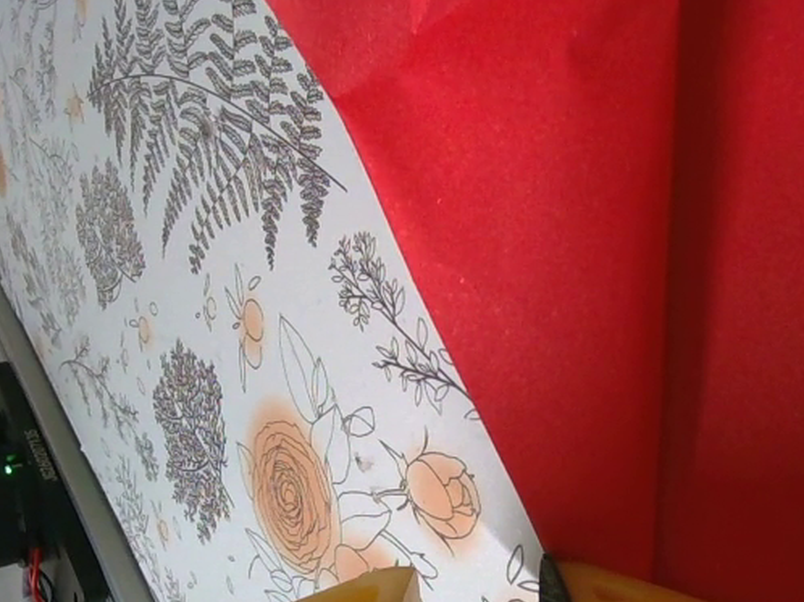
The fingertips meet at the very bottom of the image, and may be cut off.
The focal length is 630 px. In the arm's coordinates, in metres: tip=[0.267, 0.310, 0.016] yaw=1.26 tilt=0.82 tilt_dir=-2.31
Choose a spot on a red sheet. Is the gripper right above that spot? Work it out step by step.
Red sheet: pixel (504, 94)
Where the gripper would land: (530, 569)
Error right in the image ≈ 0.006 m (as if seen from straight overhead; perspective puts the point's pixel left of the landing spot)
Error up in the image ≈ 0.068 m
Image right, in the arm's axes = (cos(yaw), sin(yaw)) = (cos(1.26), sin(1.26)) = (0.306, 0.952)
Image up, in the arm's axes = (-sin(yaw), cos(yaw)) = (-0.952, 0.306)
Move = error right * image right + error up * image up = 0.006 * (0.306, 0.952) + 0.068 * (-0.952, 0.306) = (-0.063, 0.027) m
New position = tip + move = (0.267, 0.310) + (-0.063, 0.027) = (0.204, 0.337) m
Length of the move = sqrt((-0.063)^2 + 0.027^2) = 0.069 m
Lined up (within 0.02 m)? 0.069 >= 0.02, so no
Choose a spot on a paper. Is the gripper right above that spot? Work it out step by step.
Paper: pixel (168, 196)
Where the gripper would land: (530, 569)
Error right in the image ≈ -0.136 m
Error up in the image ≈ 0.071 m
Image right, in the arm's axes = (cos(yaw), sin(yaw)) = (cos(1.26), sin(1.26)) = (0.306, 0.952)
Image up, in the arm's axes = (-sin(yaw), cos(yaw)) = (-0.952, 0.306)
Move = error right * image right + error up * image up = -0.136 * (0.306, 0.952) + 0.071 * (-0.952, 0.306) = (-0.109, -0.108) m
New position = tip + move = (0.267, 0.310) + (-0.109, -0.108) = (0.158, 0.202) m
Length of the move = sqrt((-0.109)^2 + (-0.108)^2) = 0.153 m
Lined up (within 0.02 m)? 0.153 >= 0.02, so no
